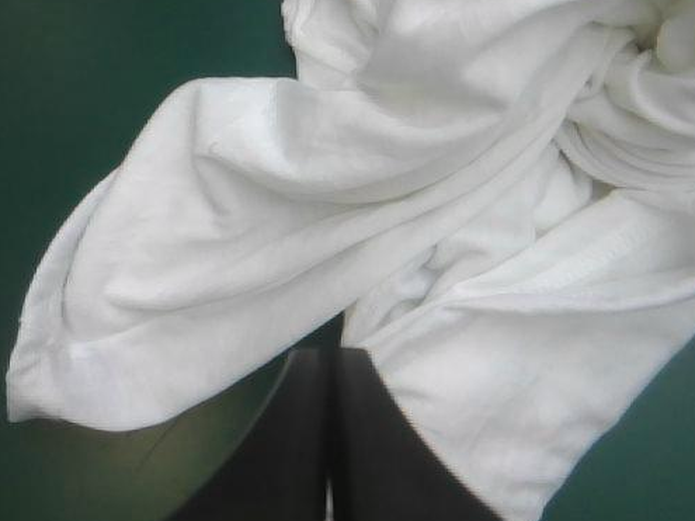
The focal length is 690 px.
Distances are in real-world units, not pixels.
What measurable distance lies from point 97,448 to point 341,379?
19.8 centimetres

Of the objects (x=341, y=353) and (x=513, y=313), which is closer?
(x=341, y=353)

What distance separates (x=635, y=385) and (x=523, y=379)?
0.042 metres

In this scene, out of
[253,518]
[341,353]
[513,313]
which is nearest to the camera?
[253,518]

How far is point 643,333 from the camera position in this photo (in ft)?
0.781

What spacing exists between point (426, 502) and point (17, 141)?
253mm

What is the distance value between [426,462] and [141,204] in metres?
0.172

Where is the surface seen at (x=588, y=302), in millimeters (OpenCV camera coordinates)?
(77, 13, 227)

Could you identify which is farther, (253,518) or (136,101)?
(136,101)

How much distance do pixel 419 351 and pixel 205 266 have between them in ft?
0.248

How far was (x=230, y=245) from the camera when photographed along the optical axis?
0.230 m

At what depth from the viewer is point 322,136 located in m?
0.220

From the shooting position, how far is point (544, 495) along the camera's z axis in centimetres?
24.7

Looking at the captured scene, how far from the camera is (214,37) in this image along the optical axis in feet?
0.868

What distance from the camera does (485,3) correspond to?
0.649ft

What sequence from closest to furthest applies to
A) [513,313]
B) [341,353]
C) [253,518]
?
[253,518], [341,353], [513,313]

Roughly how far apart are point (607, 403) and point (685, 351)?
34 mm

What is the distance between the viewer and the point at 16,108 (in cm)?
27.3

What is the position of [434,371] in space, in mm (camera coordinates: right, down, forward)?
(28, 36, 228)

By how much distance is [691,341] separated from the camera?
0.247 m

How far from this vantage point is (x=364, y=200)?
23.1cm

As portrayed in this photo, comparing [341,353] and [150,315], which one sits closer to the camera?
[341,353]

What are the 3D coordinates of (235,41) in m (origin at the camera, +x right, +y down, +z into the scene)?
(-0.044, -0.085, 0.264)
